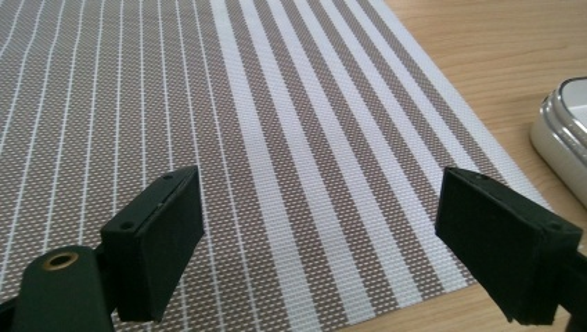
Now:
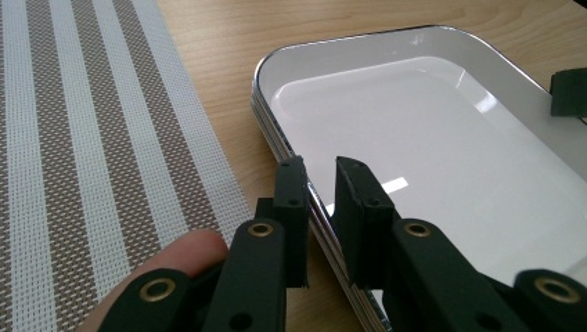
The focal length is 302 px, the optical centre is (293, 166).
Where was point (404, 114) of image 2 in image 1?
out of view
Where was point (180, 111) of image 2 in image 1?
[468, 125]
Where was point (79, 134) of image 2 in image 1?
[409, 138]
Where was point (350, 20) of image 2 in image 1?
[567, 49]
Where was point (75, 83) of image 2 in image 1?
[387, 97]
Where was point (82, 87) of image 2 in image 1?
[393, 101]
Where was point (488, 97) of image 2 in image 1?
out of view
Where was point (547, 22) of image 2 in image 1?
out of view
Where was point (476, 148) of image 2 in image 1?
out of view
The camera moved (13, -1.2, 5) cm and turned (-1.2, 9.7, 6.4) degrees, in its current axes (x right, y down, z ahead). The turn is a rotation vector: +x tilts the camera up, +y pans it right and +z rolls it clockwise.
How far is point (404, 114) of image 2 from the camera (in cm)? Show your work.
Match in image 1: out of view, so can't triangulate
Depth by eye ≈ 17.4 cm
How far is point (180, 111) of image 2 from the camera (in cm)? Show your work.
Match in image 1: (468, 125)
Lens distortion: small
With the camera's turn undone = (468, 125) rotated by (1.2, -9.7, -6.4) degrees = (400, 107)
Parallax in x = 400 - 180 = 220 px
Pixels from centre = 400 - 293 = 107 px
Depth = (focal length * move right - pixels from centre * move ahead) / parallax = (302 * 13 - 107 * 5) / 220 = (3926 - 535) / 220 = 3391 / 220 = 15.4 cm
